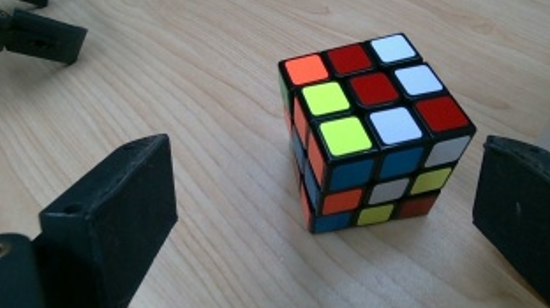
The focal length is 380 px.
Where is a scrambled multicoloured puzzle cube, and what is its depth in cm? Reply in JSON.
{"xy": [383, 129], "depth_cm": 13.1}
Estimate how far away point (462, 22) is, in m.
0.263
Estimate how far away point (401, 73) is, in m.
0.148
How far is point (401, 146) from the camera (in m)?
0.128
